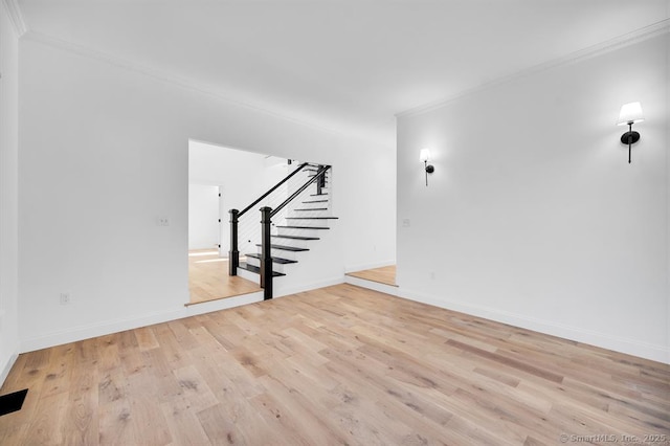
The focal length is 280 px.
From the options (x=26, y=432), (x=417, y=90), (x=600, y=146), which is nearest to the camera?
(x=26, y=432)

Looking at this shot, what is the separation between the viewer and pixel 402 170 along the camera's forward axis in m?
4.20

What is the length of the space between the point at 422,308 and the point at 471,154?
81.1 inches

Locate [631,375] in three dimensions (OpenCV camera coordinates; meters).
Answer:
(2.25, 1.16, 2.11)

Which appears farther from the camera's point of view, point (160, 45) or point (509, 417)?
point (160, 45)

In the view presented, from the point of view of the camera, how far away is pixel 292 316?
131 inches

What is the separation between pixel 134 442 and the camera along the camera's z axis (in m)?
1.47

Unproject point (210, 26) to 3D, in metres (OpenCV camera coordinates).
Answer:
(-1.04, -1.65, 2.33)

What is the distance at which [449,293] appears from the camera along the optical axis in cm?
364

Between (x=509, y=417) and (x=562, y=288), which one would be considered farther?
(x=562, y=288)

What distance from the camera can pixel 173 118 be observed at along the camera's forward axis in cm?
319

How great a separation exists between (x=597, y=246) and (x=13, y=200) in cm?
509

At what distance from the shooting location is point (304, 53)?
2.70m

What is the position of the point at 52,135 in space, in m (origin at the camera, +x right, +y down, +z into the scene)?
(-2.57, -0.80, 2.54)

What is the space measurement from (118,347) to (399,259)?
3.45 meters

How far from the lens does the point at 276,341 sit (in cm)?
267

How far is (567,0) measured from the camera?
2.03 meters

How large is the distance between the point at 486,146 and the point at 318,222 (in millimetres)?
2899

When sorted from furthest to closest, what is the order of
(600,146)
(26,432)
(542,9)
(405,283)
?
(405,283) → (600,146) → (542,9) → (26,432)

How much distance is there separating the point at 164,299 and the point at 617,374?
4.21 m

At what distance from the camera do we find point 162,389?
1.93m

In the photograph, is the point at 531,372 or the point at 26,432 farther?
the point at 531,372

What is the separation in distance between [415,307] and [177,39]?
3.93 m
